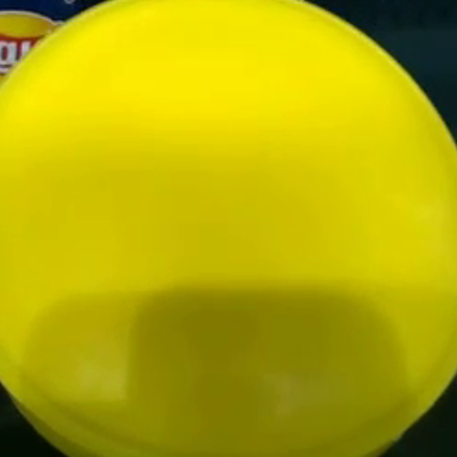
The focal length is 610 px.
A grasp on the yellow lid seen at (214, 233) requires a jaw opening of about six centimetres.
